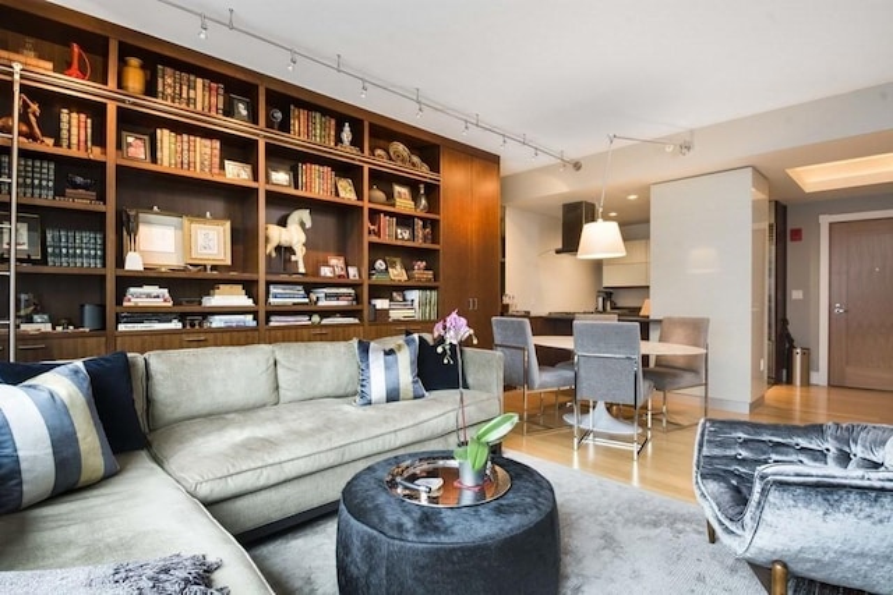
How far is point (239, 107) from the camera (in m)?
3.345
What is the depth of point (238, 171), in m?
3.404
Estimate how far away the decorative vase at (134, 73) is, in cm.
287.7
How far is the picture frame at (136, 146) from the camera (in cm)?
296.5
